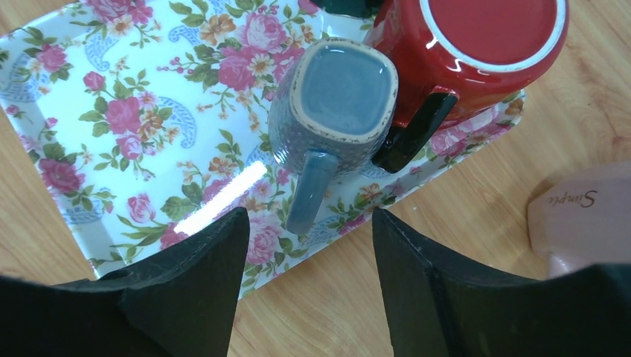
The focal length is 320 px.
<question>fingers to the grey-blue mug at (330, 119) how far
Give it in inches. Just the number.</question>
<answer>1.9</answer>
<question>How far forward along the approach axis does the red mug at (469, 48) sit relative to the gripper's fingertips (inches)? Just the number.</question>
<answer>2.0</answer>
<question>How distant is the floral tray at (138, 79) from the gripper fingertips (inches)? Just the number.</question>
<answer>6.0</answer>
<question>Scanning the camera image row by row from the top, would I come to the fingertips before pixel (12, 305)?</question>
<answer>yes</answer>
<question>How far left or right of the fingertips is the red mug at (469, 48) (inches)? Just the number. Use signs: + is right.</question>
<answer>2.9</answer>
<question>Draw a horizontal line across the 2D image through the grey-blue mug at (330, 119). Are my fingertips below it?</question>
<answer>yes</answer>
